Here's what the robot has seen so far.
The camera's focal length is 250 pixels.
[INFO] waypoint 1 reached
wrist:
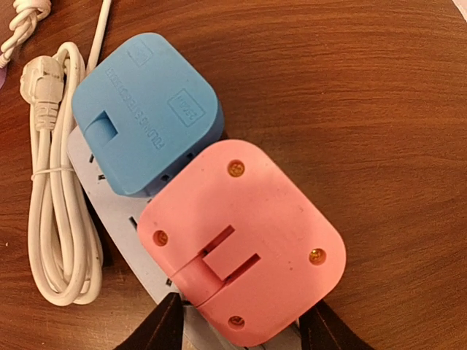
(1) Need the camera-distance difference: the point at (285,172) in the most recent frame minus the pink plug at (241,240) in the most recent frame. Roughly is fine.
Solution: 2 inches
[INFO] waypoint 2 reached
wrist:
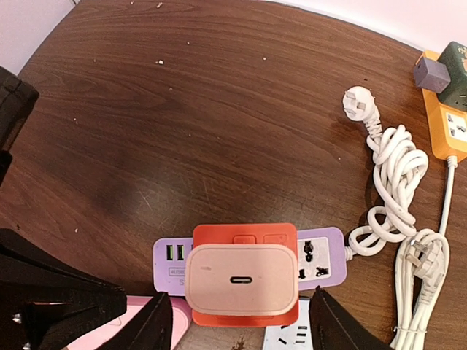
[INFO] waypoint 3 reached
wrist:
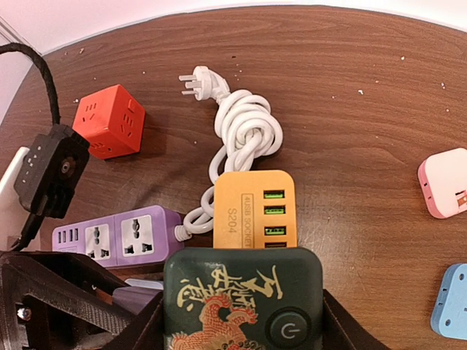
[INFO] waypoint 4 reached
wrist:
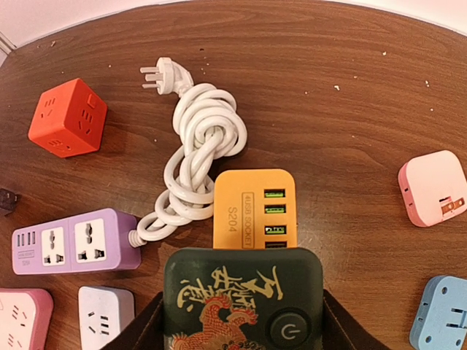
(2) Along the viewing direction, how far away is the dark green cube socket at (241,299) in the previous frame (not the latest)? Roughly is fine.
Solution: 3 inches
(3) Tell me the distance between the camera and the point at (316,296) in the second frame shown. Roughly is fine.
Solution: 3 inches
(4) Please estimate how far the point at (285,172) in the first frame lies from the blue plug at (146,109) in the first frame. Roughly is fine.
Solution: 3 inches
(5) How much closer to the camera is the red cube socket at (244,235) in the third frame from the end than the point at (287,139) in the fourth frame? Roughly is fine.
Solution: 3 inches
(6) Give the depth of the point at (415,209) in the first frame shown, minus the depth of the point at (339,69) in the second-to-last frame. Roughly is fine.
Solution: -5 inches
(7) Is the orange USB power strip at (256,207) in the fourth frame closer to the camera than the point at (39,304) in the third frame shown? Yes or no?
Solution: no
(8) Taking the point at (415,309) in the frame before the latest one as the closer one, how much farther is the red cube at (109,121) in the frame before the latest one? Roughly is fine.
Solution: 3 inches
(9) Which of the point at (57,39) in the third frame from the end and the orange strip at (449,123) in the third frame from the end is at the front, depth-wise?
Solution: the orange strip at (449,123) in the third frame from the end
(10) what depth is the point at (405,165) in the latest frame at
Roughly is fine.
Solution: 7 inches
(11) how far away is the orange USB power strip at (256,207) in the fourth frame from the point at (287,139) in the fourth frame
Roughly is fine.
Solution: 3 inches
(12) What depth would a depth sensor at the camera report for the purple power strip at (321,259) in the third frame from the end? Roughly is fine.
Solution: 7 inches
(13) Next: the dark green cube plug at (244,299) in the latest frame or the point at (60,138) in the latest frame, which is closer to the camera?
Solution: the dark green cube plug at (244,299) in the latest frame
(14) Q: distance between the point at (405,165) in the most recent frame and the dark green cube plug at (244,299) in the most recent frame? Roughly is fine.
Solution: 7 inches
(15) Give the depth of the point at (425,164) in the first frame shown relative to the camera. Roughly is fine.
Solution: 5 inches
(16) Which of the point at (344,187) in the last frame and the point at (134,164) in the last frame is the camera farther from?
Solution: the point at (134,164) in the last frame
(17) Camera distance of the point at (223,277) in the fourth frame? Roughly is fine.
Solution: 3 inches
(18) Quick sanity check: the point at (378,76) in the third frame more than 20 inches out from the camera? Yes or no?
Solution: no
